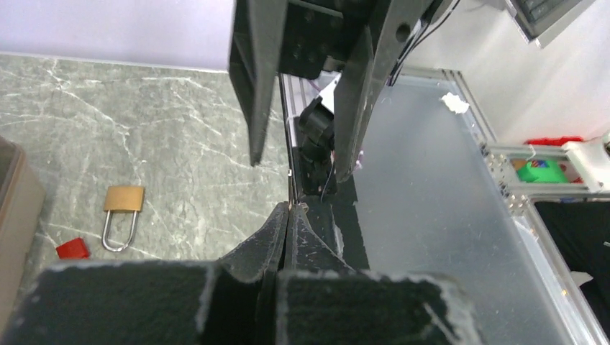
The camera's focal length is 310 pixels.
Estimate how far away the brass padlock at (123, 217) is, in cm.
49.4
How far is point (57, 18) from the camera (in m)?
0.635
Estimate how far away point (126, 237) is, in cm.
50.6
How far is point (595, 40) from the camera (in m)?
1.047
